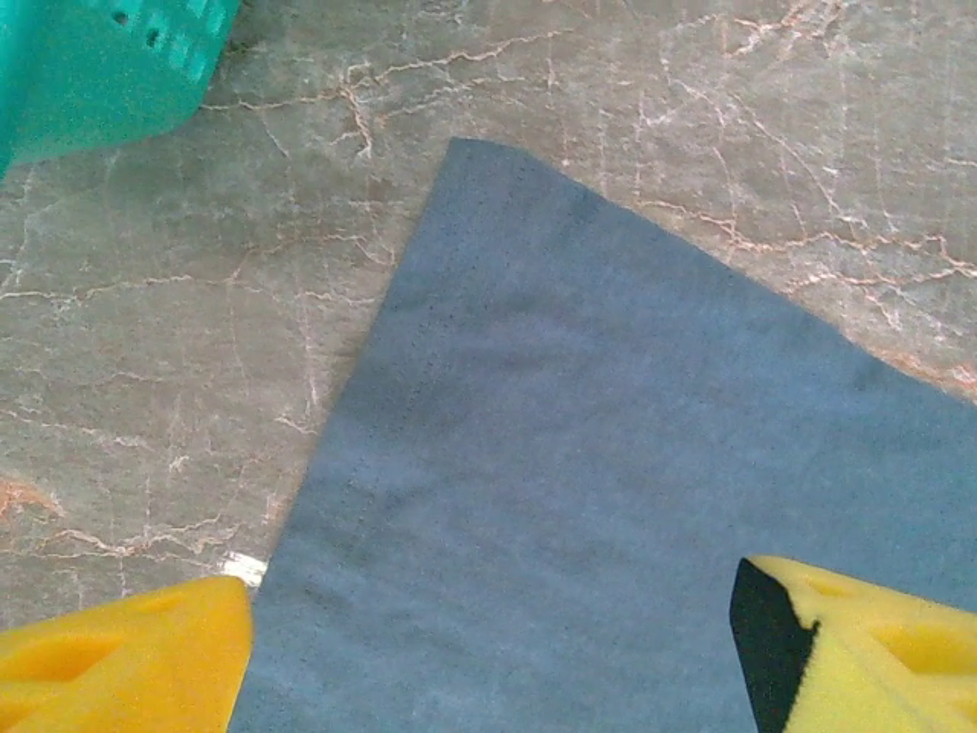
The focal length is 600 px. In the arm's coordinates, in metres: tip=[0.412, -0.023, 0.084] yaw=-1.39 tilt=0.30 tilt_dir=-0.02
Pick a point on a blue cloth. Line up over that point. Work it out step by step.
Blue cloth: pixel (582, 419)
Going straight down, the gripper lands at: (475, 456)
Error right in the image ~ 0.029 m
Error up in the image ~ 0.009 m
Image right, in the arm's axes = (cos(yaw), sin(yaw)) = (cos(-1.39), sin(-1.39)) = (0.180, -0.984)
Image up, in the arm's axes = (-sin(yaw), cos(yaw)) = (0.984, 0.180)
Move = error right * image right + error up * image up = 0.029 * (0.180, -0.984) + 0.009 * (0.984, 0.180) = (0.014, -0.027) m
Target = tip + move = (0.412, -0.023) + (0.014, -0.027) = (0.426, -0.050) m
Distance to move = sqrt(0.014**2 + (-0.027)**2) = 0.030 m
Lined up already (within 0.02 m)? 0.030 >= 0.02, so no
